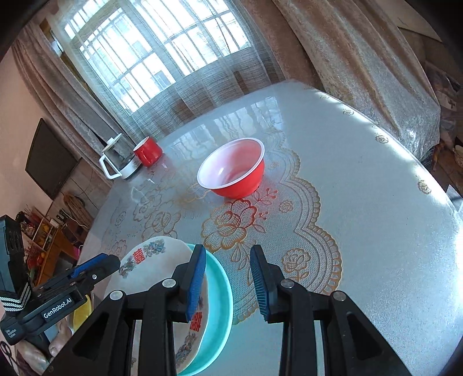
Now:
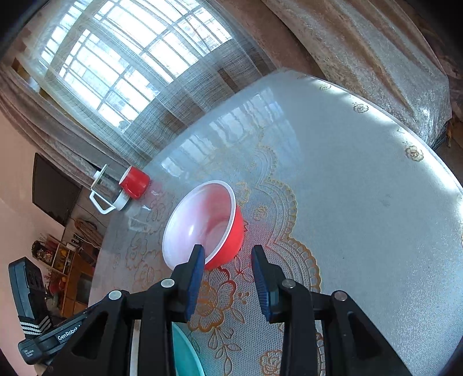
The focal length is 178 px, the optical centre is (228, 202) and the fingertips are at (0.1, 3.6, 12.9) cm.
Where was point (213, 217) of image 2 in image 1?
[238, 165]
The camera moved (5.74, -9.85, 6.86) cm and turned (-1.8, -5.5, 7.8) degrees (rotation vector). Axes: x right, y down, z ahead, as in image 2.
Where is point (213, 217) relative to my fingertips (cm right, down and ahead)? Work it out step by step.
Same point in image 1: (238, 165)
Lens distortion: small
Corrected for the turn = (238, 165) rotated by (1.8, 5.5, -7.8) degrees = (250, 157)
Parallax in y = 157 - 217 = -60 px
Pixels from centre = 157 - 202 = -45 px
Depth = (focal length * move down - pixels from centre * move ahead) / parallax = (178 * (-9.85) - (-45) * 6.86) / (-60) = (-1753.3 - (-308.7)) / (-60) = -1444.6 / (-60) = 24.1 cm
Right of the camera = (x - centre x) * depth / focal length = (213 - 228) * 24.1 / 178 = -2.0 cm
Down from the camera = (y - centre y) * depth / focal length = (217 - 202) * 24.1 / 178 = 2.0 cm
From the fingertips = (right, down, depth) - fingertips = (-2.0, 2.0, 24.1) - (0.1, 3.6, 12.9) = (-2.1, -1.6, 11.2) cm
Between the fingers? no
